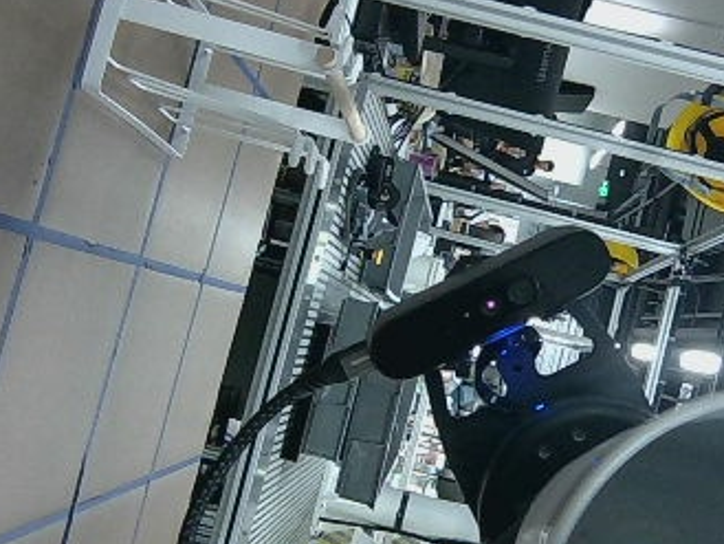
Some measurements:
Going straight from the surface at (179, 117) to the surface at (265, 205) covers 0.45 m.
Of the surface at (179, 117) and the surface at (69, 210), the one farther from the camera is the surface at (179, 117).
The surface at (236, 192) sits 1.26 m from the camera.
Subtracting the depth of the surface at (595, 483) from that of the surface at (265, 205) gives 1.24 m.
A straight line from the surface at (595, 483) to the surface at (249, 181) would be 1.16 m long.
The camera is separated from the surface at (53, 212) by 0.77 m.
